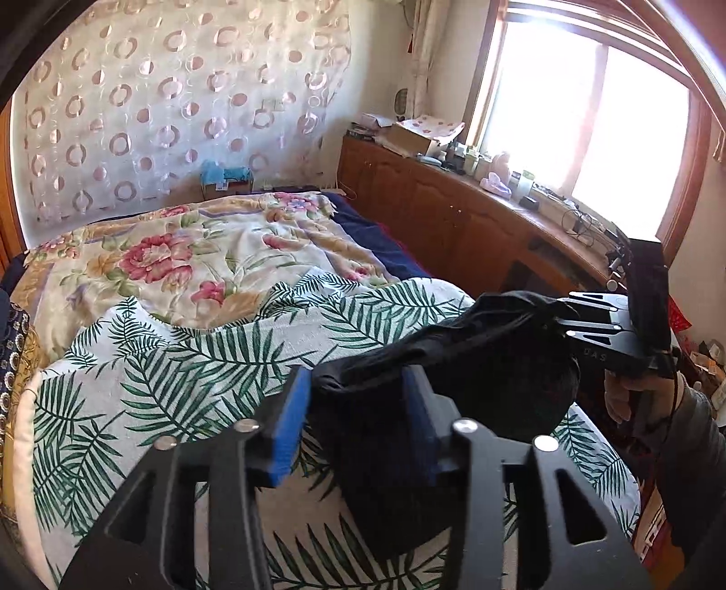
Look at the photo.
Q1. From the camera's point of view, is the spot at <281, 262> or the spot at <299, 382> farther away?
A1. the spot at <281, 262>

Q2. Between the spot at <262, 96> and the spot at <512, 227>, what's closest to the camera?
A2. the spot at <512, 227>

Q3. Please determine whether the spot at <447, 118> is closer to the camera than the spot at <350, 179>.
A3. yep

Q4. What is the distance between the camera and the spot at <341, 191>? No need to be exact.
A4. roughly 1.9 meters

